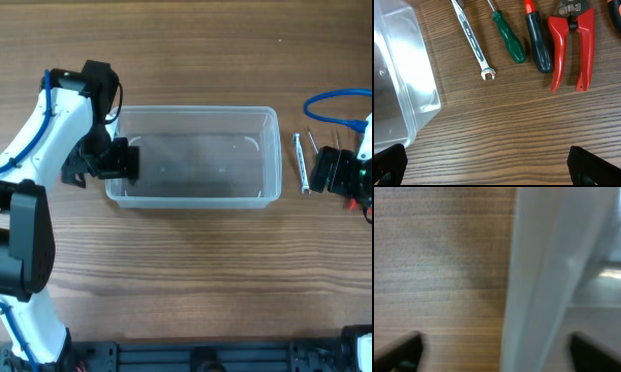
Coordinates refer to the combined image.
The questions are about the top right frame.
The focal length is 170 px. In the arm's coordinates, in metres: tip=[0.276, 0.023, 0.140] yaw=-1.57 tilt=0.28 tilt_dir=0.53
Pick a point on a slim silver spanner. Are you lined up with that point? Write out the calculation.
Slim silver spanner: at (472, 43)
Spot straight below the gripper: (502, 96)
Error right in the image ≈ -0.039 m
Error up in the image ≈ 0.073 m
Image right, in the arm's axes = (cos(yaw), sin(yaw)) = (cos(-1.57), sin(-1.57)) = (0.001, -1.000)
Image up, in the arm's axes = (-sin(yaw), cos(yaw)) = (1.000, 0.001)
Move = error right * image right + error up * image up = -0.039 * (0.001, -1.000) + 0.073 * (1.000, 0.001) = (0.073, 0.039) m
Target = tip + move = (0.276, 0.023) + (0.073, 0.039) = (0.349, 0.062) m
Length of the move = sqrt(0.073^2 + 0.039^2) = 0.083 m
Lined up (within 0.02 m)? 0.083 >= 0.02, so no
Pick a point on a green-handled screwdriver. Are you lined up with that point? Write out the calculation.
Green-handled screwdriver: at (507, 38)
Spot straight below the gripper: (502, 96)
Error right in the image ≈ 0.006 m
Error up in the image ≈ 0.080 m
Image right, in the arm's axes = (cos(yaw), sin(yaw)) = (cos(-1.57), sin(-1.57)) = (0.001, -1.000)
Image up, in the arm's axes = (-sin(yaw), cos(yaw)) = (1.000, 0.001)
Move = error right * image right + error up * image up = 0.006 * (0.001, -1.000) + 0.080 * (1.000, 0.001) = (0.080, -0.006) m
Target = tip + move = (0.276, 0.023) + (0.080, -0.006) = (0.356, 0.017) m
Length of the move = sqrt(0.080^2 + (-0.006)^2) = 0.080 m
Lined up (within 0.02 m)? 0.080 >= 0.02, so no
